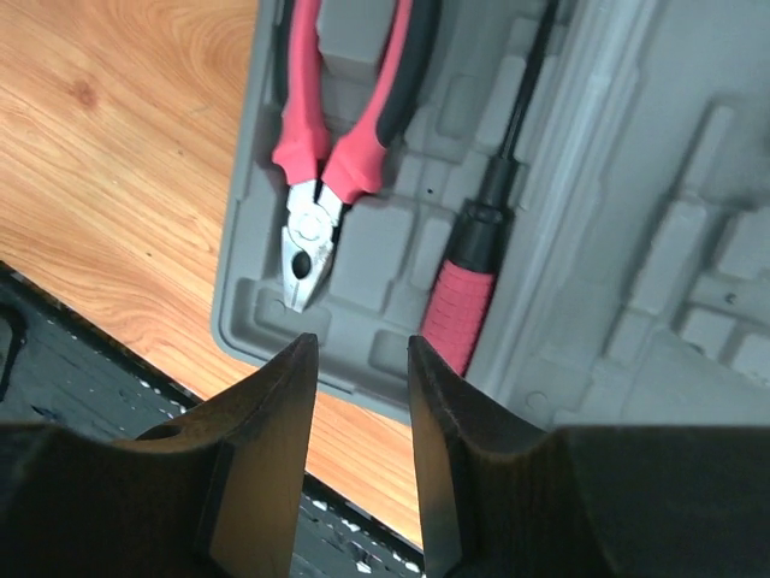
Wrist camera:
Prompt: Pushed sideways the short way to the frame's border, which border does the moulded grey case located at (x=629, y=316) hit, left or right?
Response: Right.

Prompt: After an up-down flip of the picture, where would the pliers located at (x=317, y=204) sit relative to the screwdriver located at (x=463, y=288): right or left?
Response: Left.

